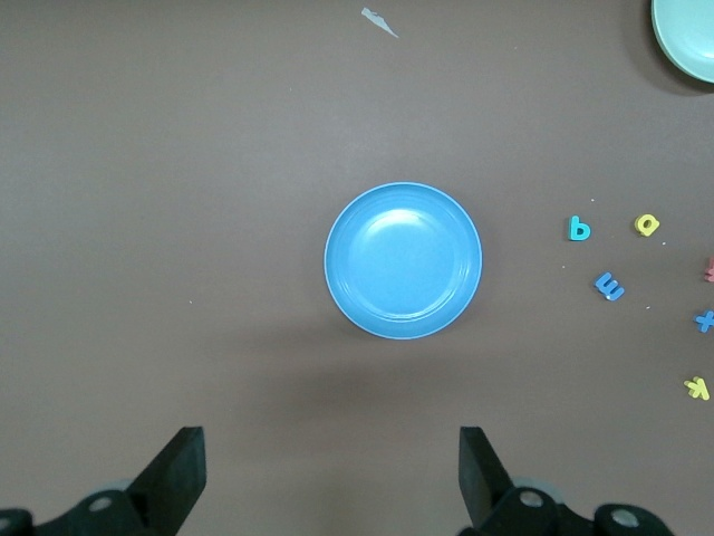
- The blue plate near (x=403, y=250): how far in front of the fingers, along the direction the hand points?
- 39.8 centimetres
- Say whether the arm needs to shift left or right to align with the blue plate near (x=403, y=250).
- Right
